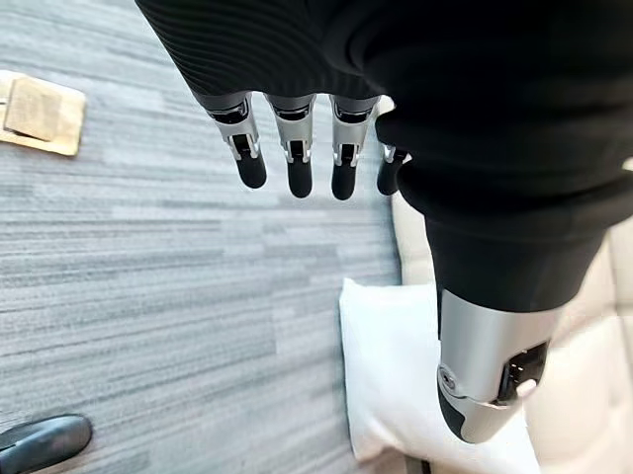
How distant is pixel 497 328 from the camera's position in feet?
0.201

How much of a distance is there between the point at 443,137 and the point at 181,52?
6.8 cm

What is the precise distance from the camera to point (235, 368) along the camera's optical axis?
63.2 cm

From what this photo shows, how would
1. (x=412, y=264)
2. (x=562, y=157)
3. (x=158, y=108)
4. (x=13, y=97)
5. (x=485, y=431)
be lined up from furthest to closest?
(x=412, y=264)
(x=158, y=108)
(x=13, y=97)
(x=485, y=431)
(x=562, y=157)

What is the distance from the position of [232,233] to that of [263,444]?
449 mm

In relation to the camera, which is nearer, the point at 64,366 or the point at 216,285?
the point at 64,366

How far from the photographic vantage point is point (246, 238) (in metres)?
0.676

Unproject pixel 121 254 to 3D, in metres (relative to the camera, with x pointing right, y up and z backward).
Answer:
(-0.357, 0.001, -0.546)

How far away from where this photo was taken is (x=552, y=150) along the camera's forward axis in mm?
45

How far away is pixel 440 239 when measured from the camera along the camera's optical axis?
62 millimetres

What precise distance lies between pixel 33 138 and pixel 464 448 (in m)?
0.914

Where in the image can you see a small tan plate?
(41, 113)

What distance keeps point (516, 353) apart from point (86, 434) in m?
0.646

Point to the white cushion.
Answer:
(397, 375)

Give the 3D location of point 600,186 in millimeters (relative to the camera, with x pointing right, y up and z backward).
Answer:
(43, 11, -48)

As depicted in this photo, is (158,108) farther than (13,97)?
Yes

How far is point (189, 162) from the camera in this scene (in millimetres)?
628

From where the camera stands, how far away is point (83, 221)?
523mm

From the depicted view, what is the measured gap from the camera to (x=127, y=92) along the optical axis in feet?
1.908
